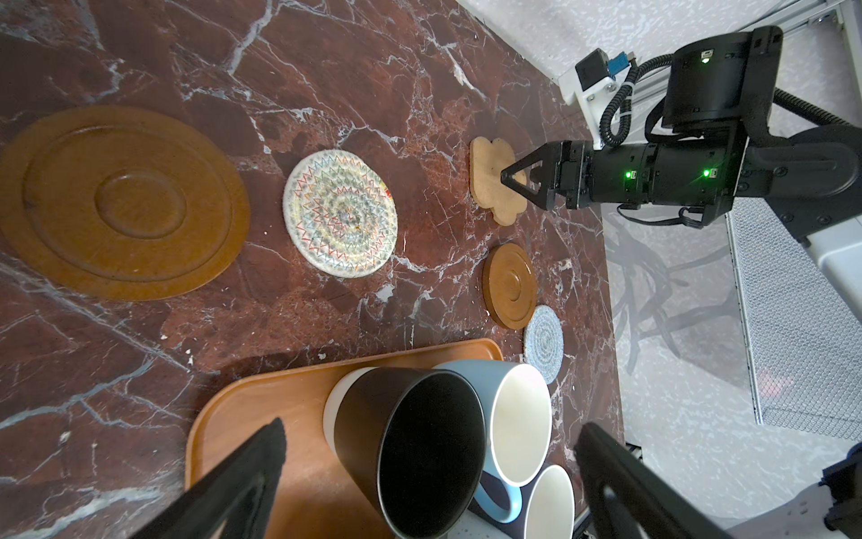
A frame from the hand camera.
Q: To aim at the round brown coaster at pixel [124, 201], where should the TCP go, across and up or down, in millimeters? Number only. Count right and down as positive.
A: -178, -41
Q: Give the along-axis distance from the fingertip plane to the round brown coaster at pixel [124, 201]. In millimeters, please. Number only.
A: 117
